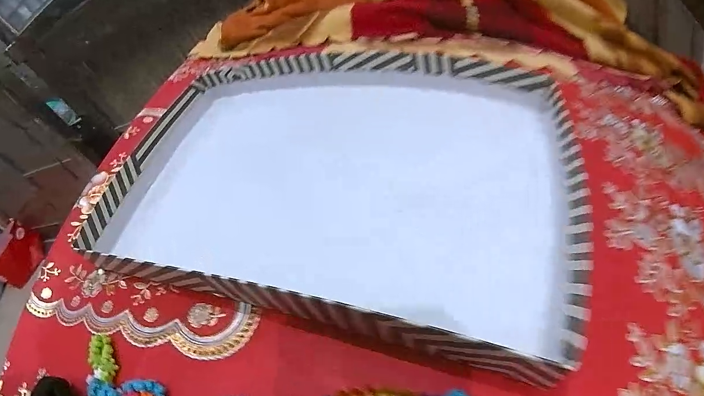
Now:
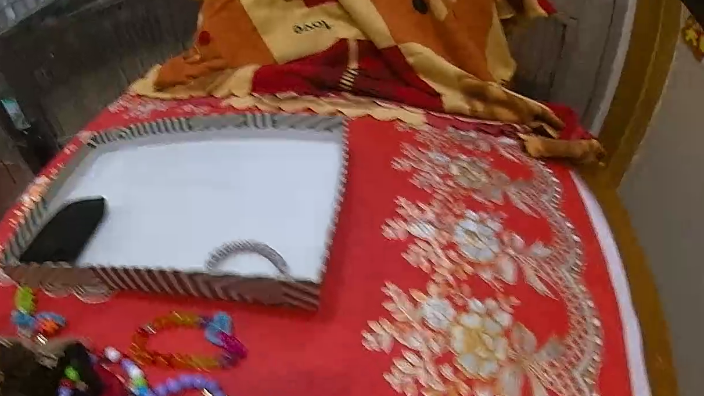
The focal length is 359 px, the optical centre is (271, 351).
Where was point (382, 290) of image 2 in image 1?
[626, 337]
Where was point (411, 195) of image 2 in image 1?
[614, 180]
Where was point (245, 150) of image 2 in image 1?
[385, 109]
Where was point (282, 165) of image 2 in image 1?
[448, 129]
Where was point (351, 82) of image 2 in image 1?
[477, 21]
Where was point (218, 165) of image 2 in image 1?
[353, 131]
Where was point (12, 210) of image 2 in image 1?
[67, 222]
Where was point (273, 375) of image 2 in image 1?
out of view
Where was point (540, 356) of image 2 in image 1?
out of view
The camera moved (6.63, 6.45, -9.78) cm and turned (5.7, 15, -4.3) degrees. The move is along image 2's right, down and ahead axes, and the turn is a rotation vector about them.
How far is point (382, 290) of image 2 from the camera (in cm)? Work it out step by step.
Same point in image 1: (626, 337)
Lens distortion: too large to triangulate
Depth by eye ≈ 25.9 cm
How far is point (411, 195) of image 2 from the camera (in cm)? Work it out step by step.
Same point in image 1: (614, 180)
Lens distortion: too large to triangulate
Depth by eye ≈ 30.2 cm
